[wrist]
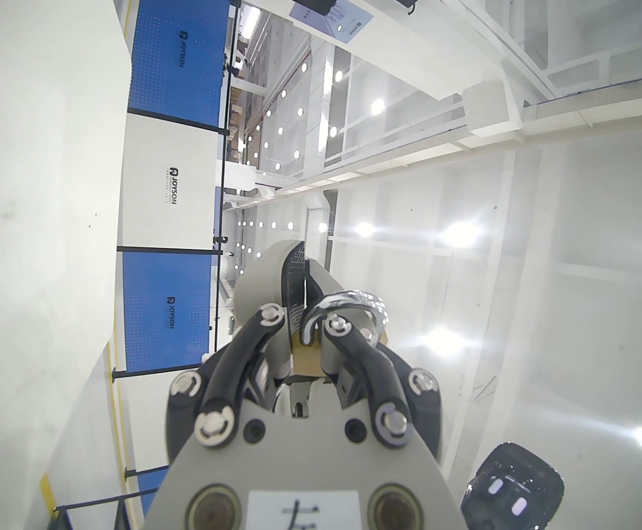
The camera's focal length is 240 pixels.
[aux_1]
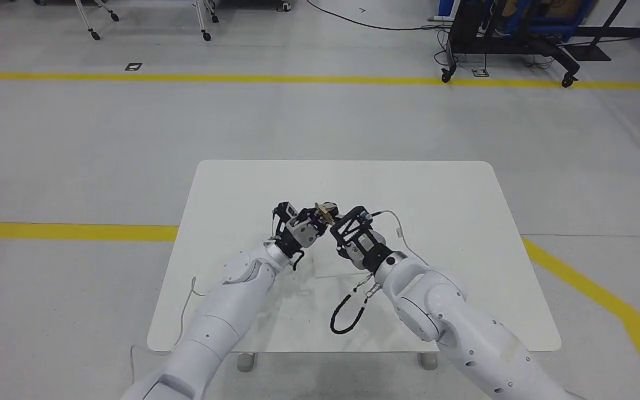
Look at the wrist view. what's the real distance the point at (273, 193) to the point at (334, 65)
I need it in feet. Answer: The segment joining the point at (273, 193) and the point at (334, 65) has a length of 11.9 feet.
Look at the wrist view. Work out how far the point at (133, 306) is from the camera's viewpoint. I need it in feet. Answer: From the lens, the point at (133, 306) is about 8.8 feet away.
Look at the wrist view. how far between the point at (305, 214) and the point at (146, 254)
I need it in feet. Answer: Between the point at (305, 214) and the point at (146, 254), the distance is 17.3 feet.
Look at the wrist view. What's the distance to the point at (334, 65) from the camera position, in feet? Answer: The depth of the point at (334, 65) is 18.8 feet.
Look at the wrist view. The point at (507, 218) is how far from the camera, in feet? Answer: The point at (507, 218) lies at roughly 13.3 feet from the camera.
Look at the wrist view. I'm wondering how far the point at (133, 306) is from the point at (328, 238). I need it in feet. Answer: Between the point at (328, 238) and the point at (133, 306), the distance is 17.2 feet.
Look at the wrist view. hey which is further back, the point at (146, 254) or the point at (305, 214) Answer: Measured from the camera, the farther of the point at (146, 254) and the point at (305, 214) is the point at (305, 214).
